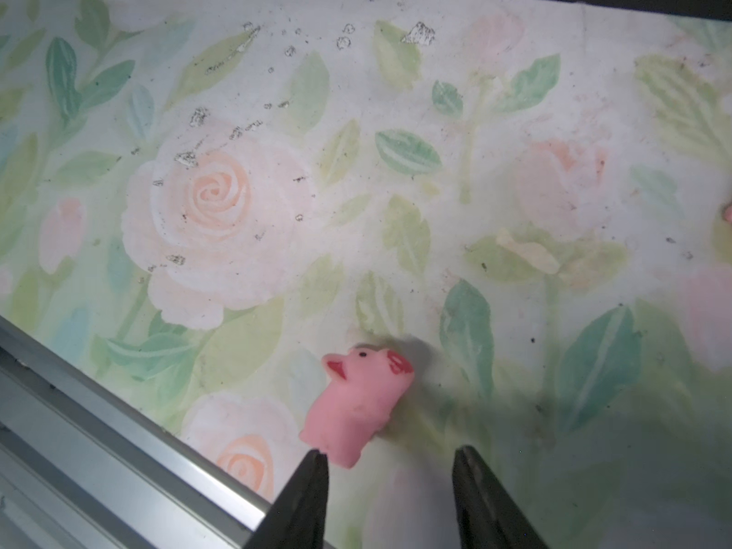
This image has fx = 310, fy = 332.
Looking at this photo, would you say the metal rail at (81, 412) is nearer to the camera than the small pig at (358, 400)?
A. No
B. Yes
A.

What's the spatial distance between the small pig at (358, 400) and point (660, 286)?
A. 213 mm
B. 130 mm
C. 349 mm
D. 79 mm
B.

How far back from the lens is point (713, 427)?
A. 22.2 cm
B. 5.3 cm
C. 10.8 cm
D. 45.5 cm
C.

